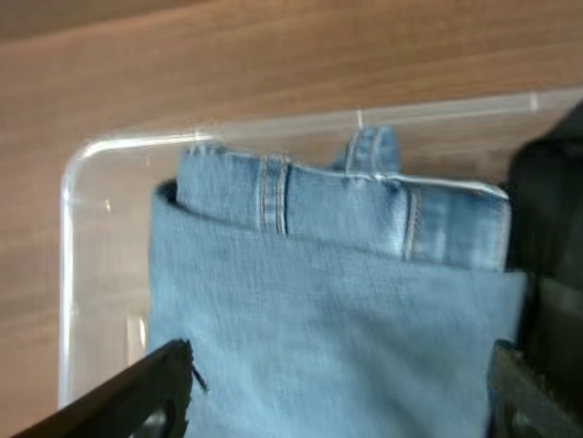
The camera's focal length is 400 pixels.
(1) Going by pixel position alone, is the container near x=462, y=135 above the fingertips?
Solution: Yes.
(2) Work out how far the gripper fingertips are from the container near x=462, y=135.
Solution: The fingertips are 26.3 centimeters from the container near x=462, y=135.
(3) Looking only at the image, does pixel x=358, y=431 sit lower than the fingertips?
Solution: Yes.
